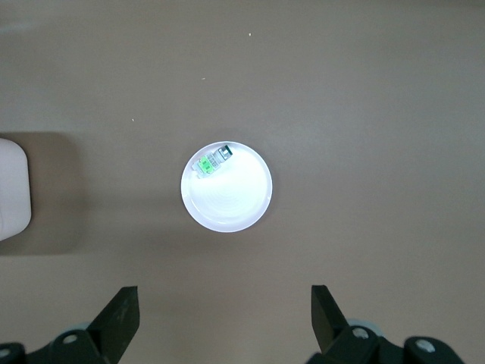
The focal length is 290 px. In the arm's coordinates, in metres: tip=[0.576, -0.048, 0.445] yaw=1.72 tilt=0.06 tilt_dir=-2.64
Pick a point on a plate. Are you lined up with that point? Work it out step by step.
Plate: at (226, 201)
Spot straight below the gripper: (241, 198)
Offset right in the picture ~ -0.032 m
Offset up in the picture ~ -0.005 m
Picture right, in the arm's axes = (cos(yaw), sin(yaw)) = (cos(1.72), sin(1.72)) = (-0.149, 0.989)
Picture up, in the arm's axes = (-sin(yaw), cos(yaw)) = (-0.989, -0.149)
Move = offset right * picture right + offset up * picture up = -0.032 * (-0.149, 0.989) + (-0.005) * (-0.989, -0.149) = (0.010, -0.031) m
Goal = tip + move = (0.576, -0.048) + (0.010, -0.031) = (0.586, -0.079) m
Length of the move = sqrt(0.010**2 + (-0.031)**2) = 0.033 m
Lined up (within 0.02 m)? 0.033 >= 0.02, so no
